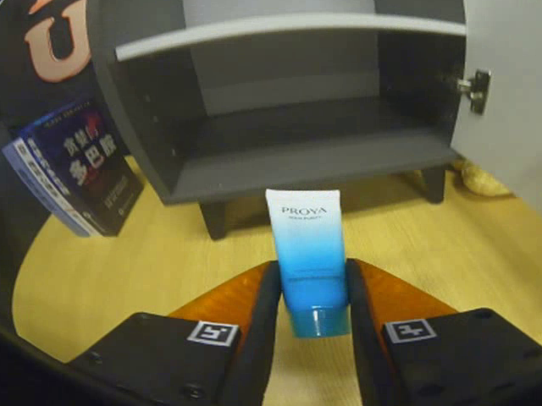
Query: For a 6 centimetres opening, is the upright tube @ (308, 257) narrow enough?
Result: Yes.
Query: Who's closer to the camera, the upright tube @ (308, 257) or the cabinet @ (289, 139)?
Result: That's the upright tube.
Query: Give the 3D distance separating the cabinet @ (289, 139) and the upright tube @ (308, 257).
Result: 382 millimetres
